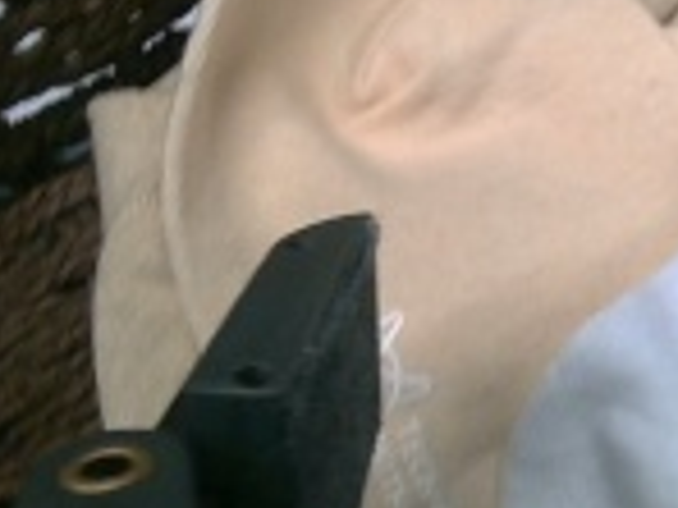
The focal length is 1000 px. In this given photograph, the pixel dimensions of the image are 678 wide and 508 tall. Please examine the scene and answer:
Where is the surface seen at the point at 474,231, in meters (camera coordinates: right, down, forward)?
(0.018, -0.003, 0.131)

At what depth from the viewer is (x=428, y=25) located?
5.78 inches

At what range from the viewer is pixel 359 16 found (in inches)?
5.85

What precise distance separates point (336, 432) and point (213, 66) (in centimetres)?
6.3

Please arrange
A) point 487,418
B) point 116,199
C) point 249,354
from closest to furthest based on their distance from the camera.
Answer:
1. point 249,354
2. point 487,418
3. point 116,199

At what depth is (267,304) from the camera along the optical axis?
0.09m

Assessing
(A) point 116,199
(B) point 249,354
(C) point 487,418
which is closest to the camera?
(B) point 249,354

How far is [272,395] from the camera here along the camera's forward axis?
73mm

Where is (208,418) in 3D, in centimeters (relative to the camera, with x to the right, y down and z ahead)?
(-0.9, 1.2, 7.4)

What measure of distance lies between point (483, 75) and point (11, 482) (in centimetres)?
9.5

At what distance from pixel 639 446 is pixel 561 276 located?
0.03 metres

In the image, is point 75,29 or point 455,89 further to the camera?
point 75,29

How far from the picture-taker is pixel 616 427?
0.382 feet

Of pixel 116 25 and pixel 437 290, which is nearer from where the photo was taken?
pixel 437 290

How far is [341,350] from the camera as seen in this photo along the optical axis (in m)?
0.09

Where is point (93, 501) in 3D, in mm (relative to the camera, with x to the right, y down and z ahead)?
(-15, 16, 67)

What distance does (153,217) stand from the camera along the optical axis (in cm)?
14.8

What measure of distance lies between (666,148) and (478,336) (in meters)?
0.04

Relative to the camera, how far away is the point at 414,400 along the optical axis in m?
0.13

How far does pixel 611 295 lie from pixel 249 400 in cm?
6.7

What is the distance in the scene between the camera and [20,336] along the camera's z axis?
0.17m

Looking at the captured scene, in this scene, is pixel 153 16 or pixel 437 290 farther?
pixel 153 16

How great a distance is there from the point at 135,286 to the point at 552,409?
0.06 meters
